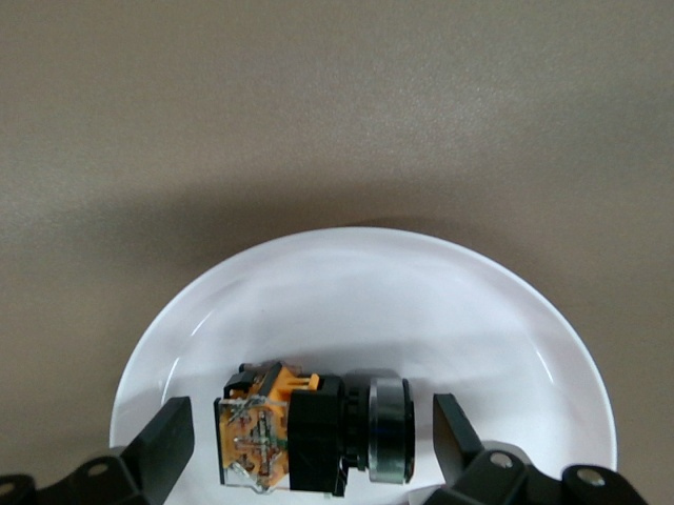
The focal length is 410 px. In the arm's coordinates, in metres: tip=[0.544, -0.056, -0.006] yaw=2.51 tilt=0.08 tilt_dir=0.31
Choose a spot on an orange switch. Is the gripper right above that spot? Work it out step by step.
Orange switch: at (300, 427)
Where the gripper would land: (312, 402)
Offset right in the image: about 0.000 m
Offset up in the image: about 0.007 m (measured in the arm's xy plane; from this camera angle, the point appears below the landing spot)
Image right, in the arm's axes = (cos(yaw), sin(yaw)) = (cos(2.51), sin(2.51)) = (-0.807, 0.590)
Image up, in the arm's axes = (-sin(yaw), cos(yaw)) = (-0.590, -0.807)
Move = offset right * image right + offset up * image up = 0.000 * (-0.807, 0.590) + 0.007 * (-0.590, -0.807) = (-0.004, -0.006) m
Goal = tip + move = (0.544, -0.056) + (-0.004, -0.006) = (0.540, -0.062) m
Distance to move = sqrt((-0.004)^2 + (-0.006)^2) = 0.007 m
Lined up (within 0.02 m)? 0.007 < 0.02, so yes
